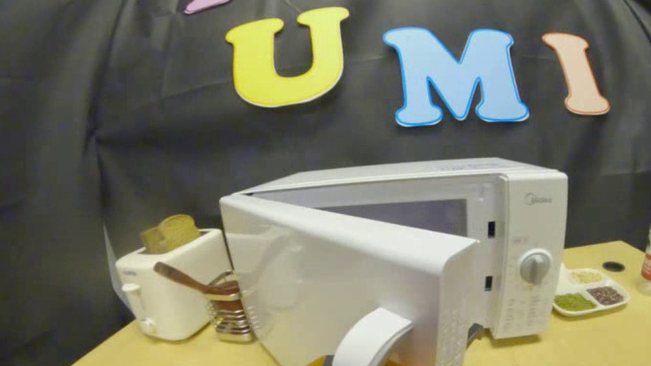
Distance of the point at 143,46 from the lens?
81.4 centimeters

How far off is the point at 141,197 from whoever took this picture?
80.6 centimeters

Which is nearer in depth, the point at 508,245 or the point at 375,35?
the point at 508,245

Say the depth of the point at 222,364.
37.1 centimeters

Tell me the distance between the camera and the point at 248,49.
76.3 centimeters

